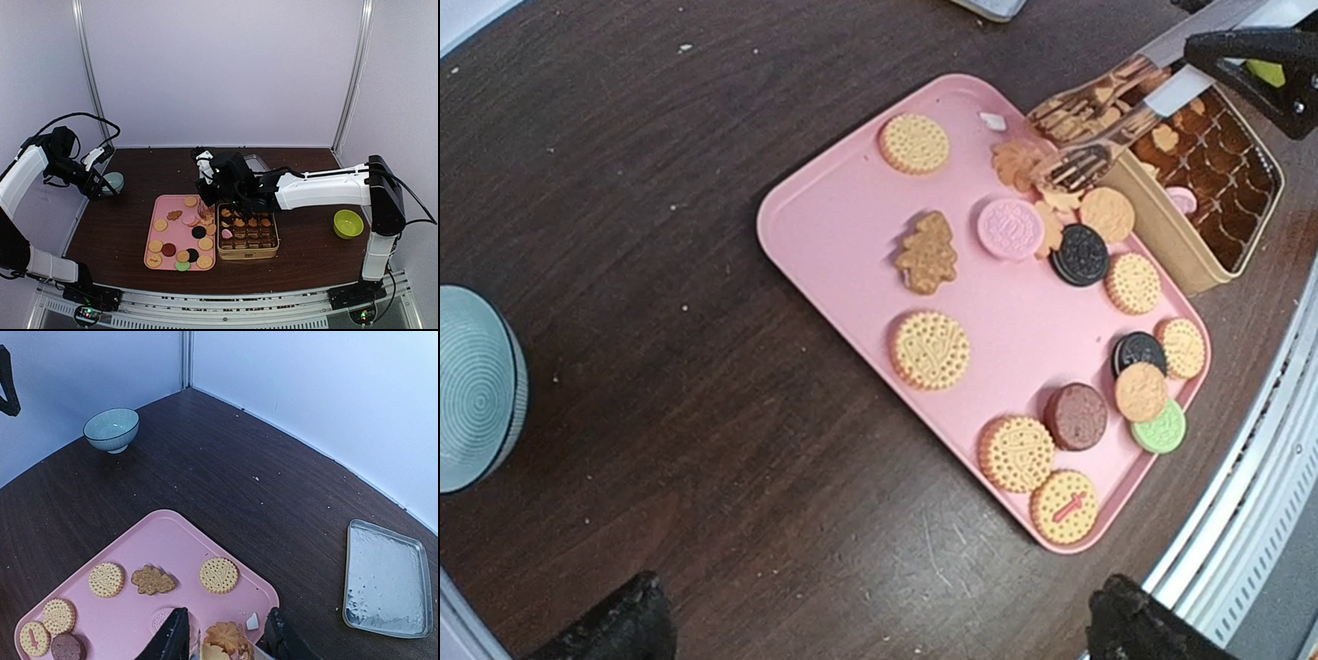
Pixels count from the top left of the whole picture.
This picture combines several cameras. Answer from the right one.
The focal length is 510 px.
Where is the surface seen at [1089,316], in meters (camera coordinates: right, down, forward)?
(0.148, -0.011, 0.340)

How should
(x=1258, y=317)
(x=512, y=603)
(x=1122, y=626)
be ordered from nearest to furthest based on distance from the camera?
(x=1122, y=626) < (x=512, y=603) < (x=1258, y=317)

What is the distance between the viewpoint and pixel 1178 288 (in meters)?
0.36

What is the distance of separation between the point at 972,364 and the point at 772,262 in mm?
139

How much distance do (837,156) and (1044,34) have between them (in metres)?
0.26

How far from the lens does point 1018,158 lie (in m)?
0.35

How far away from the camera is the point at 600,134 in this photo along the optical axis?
0.998 feet

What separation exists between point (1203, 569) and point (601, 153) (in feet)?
1.79

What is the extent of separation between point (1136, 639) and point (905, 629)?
0.785ft

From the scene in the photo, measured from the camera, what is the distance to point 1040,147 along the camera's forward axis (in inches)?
13.92

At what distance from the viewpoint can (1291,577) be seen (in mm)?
333

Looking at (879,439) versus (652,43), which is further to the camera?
(652,43)

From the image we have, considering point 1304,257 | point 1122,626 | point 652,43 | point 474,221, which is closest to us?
point 1122,626

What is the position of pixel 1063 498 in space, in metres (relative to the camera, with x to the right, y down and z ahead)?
(0.118, 0.107, 0.300)

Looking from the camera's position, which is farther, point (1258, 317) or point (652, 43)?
point (1258, 317)

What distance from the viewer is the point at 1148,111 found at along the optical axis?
23.6 centimetres

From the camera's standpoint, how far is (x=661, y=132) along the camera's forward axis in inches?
12.32

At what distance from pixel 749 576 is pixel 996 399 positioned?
0.18 metres

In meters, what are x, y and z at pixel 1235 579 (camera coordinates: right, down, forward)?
(0.302, 0.206, 0.321)

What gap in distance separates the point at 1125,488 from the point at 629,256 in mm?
361

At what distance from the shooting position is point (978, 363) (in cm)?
31.5

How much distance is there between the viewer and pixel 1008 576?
0.29m

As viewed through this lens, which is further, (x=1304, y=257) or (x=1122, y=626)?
(x=1304, y=257)
